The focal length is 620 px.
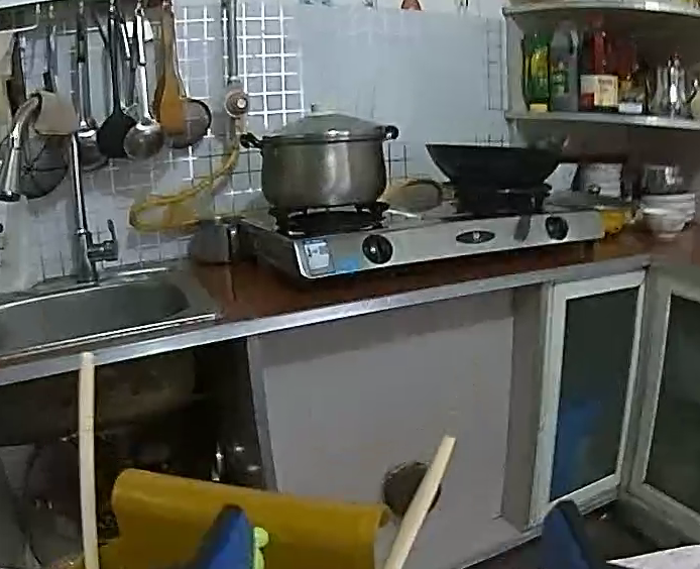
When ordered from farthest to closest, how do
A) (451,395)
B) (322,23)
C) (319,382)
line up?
(322,23)
(451,395)
(319,382)

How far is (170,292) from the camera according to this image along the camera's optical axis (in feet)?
3.77

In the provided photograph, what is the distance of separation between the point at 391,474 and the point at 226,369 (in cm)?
38.8

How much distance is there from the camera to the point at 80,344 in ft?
2.74

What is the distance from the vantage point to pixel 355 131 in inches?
44.08

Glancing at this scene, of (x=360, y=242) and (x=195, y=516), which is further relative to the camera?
(x=360, y=242)

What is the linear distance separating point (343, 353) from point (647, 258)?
717 mm

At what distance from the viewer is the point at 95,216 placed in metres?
1.26

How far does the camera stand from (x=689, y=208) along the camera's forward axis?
5.301ft

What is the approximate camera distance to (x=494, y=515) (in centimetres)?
133.5

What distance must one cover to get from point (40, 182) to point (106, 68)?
0.911 feet

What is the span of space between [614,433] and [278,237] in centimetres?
91.0

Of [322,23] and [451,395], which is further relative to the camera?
[322,23]

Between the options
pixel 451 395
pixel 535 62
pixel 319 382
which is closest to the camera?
pixel 319 382

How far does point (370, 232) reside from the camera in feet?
3.52

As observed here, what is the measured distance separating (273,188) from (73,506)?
814mm

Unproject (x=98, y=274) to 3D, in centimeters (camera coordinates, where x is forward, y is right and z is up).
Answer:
(124.4, -53.2, 2.9)

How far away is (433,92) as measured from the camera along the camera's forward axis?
1.63 metres

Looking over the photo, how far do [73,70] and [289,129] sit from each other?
0.51m

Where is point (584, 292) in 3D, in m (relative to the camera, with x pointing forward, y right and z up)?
(1.207, 0.476, -0.009)

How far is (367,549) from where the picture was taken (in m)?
0.18

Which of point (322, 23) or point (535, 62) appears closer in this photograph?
point (322, 23)

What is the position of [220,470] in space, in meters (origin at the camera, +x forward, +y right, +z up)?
(1.248, -0.277, -0.385)
